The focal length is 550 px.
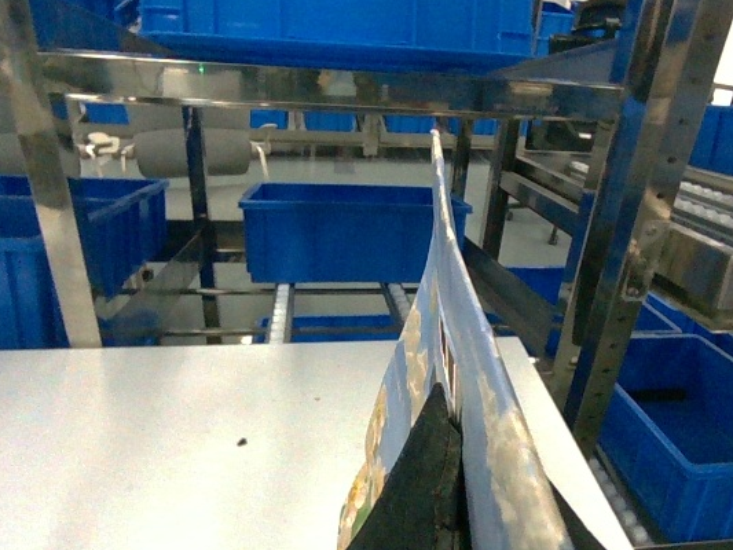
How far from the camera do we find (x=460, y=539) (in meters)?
0.078

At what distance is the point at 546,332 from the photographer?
91.9 centimetres

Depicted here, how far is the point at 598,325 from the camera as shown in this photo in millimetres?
787

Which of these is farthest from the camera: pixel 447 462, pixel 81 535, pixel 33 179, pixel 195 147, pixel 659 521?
pixel 195 147

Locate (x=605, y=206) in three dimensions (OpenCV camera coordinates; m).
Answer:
(0.320, -0.091, 0.716)

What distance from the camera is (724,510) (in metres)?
0.845

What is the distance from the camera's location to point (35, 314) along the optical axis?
75.0 cm

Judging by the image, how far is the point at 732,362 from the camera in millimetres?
1121

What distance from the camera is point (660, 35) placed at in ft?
2.047

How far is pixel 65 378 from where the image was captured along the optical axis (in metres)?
0.649

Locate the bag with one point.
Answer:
(450,304)

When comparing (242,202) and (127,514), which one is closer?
(127,514)

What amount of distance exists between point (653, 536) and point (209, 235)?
113.0cm

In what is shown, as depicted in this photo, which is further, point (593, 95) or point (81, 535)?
point (593, 95)

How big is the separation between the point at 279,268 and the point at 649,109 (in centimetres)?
73.5

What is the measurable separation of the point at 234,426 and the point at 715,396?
42.47 inches

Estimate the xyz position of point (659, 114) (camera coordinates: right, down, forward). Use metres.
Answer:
(0.355, -0.195, 0.643)

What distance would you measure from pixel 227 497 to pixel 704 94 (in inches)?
26.60
